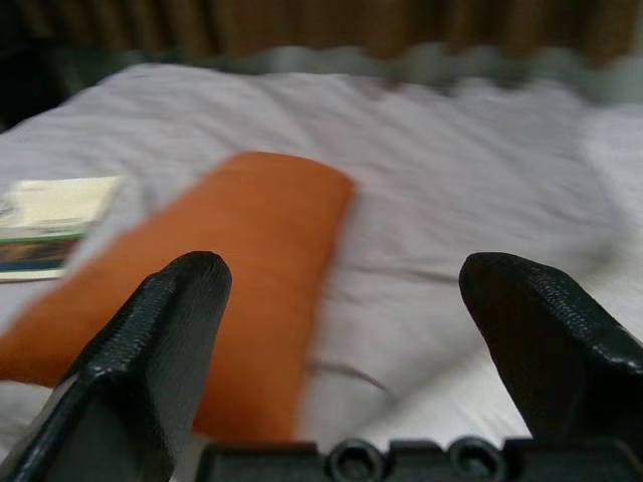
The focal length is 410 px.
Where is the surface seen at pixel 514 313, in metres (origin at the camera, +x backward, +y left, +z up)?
(-0.081, -0.039, -0.015)

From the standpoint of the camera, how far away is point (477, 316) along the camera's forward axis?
0.10 metres

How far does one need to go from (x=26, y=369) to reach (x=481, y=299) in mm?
296

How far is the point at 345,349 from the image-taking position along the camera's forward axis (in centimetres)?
38.1

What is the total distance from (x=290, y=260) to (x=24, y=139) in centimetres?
87.1

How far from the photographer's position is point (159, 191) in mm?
701

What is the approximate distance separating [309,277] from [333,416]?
4.66 inches

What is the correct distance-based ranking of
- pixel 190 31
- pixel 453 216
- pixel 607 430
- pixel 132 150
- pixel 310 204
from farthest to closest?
1. pixel 190 31
2. pixel 132 150
3. pixel 453 216
4. pixel 310 204
5. pixel 607 430

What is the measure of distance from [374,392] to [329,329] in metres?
0.08

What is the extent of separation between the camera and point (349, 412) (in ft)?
1.12

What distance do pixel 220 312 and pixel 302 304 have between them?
0.23 m

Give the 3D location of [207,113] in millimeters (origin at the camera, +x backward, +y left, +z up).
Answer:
(-930, 265, 285)

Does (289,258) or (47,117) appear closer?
(289,258)

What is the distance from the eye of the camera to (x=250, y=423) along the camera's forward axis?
0.817 ft

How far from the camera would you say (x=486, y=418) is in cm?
36.7

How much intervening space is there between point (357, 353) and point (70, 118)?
37.71 inches

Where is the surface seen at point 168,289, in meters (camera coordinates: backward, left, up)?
(-0.074, 0.028, -0.010)

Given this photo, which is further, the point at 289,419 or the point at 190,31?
the point at 190,31

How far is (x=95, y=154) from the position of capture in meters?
0.83

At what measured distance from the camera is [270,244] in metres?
0.37

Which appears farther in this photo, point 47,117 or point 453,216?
point 47,117

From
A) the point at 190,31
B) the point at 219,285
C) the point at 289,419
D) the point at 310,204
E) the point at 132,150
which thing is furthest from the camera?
the point at 190,31

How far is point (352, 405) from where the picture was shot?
1.130 feet
